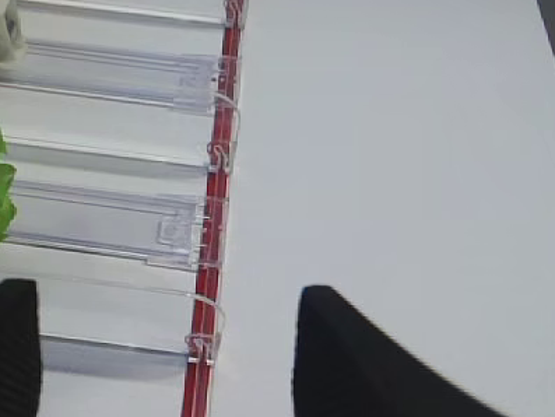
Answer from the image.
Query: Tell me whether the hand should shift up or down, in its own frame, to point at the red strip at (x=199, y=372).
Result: down
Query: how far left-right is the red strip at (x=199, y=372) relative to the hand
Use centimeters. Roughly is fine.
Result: right by 1 cm
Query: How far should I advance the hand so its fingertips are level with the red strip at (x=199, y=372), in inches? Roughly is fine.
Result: about 5 in
